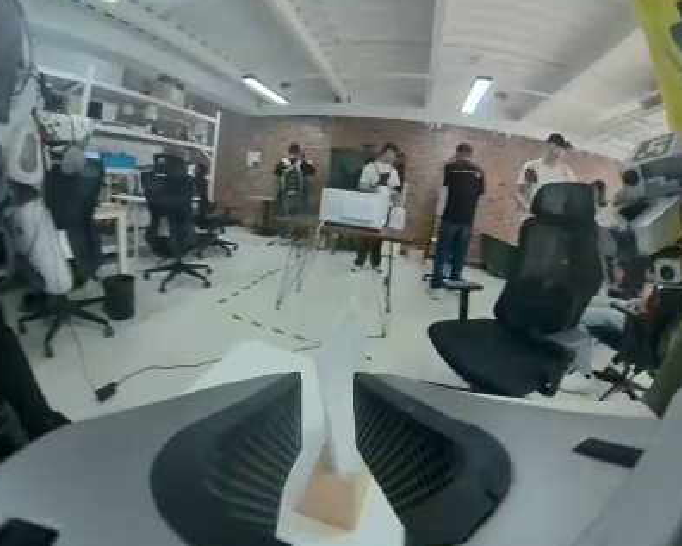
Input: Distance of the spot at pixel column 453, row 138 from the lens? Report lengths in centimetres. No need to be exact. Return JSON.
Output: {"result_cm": 433}
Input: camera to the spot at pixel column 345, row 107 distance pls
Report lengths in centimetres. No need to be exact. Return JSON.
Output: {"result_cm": 454}
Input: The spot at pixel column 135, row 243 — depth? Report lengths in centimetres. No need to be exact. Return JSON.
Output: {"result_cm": 245}
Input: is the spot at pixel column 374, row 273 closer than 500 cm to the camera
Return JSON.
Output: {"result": true}
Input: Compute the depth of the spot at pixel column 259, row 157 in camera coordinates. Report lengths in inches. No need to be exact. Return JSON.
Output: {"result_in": 201}
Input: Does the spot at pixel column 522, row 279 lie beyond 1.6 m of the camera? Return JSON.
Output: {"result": false}
